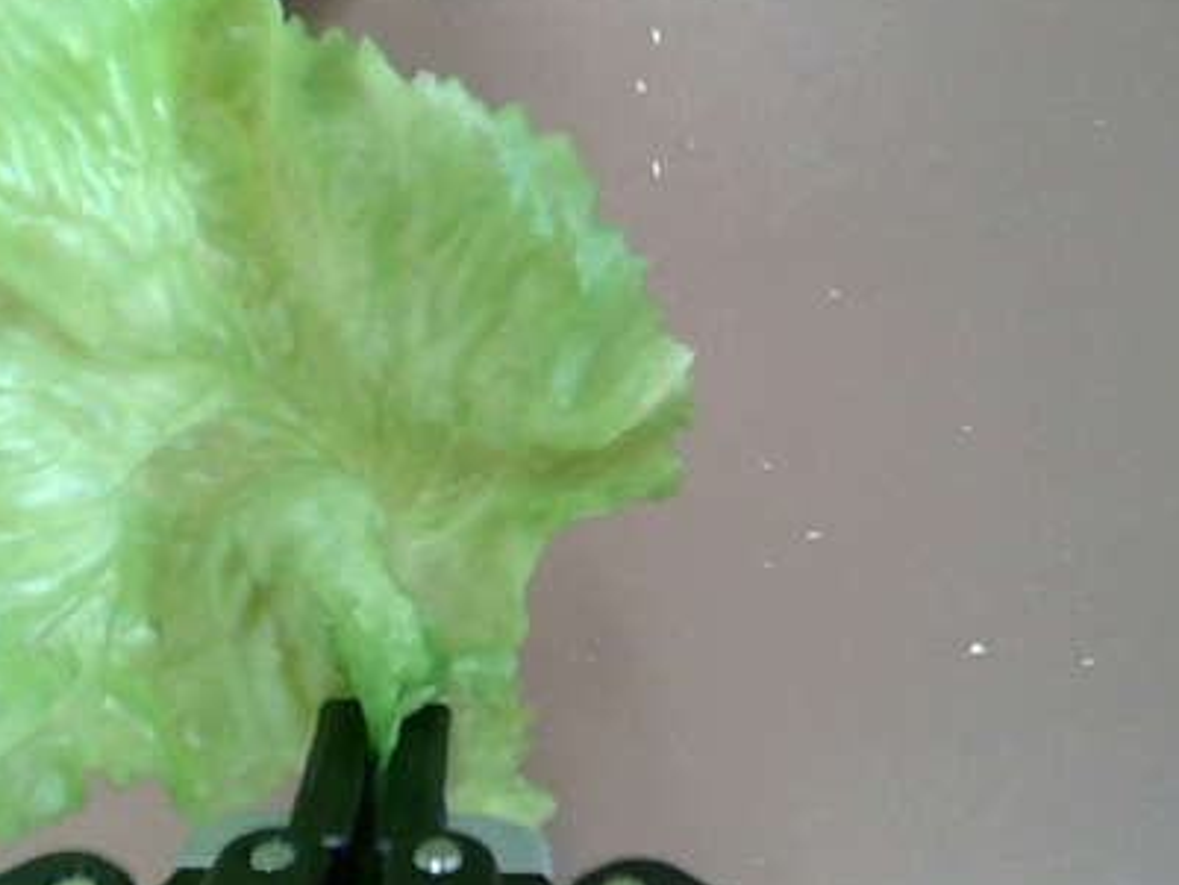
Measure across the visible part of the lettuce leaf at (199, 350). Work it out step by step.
Physical size ~ 13.7 cm
Edge pixels: (4, 837), (325, 37)
Size in the image = sqrt((325 - 4)**2 + (837 - 37)**2) = 862 px
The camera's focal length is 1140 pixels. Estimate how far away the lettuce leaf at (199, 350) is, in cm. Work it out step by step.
Distance = focal length * physical size / size in the image = 1140 * 13.7 / 862 = 18.1 cm
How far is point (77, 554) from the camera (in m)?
0.182
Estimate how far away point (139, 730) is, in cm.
17.4
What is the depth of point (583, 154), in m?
0.344
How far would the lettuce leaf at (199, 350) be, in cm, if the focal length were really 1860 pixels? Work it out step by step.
Distance = focal length * physical size / size in the image = 1860 * 13.7 / 862 = 29.6 cm
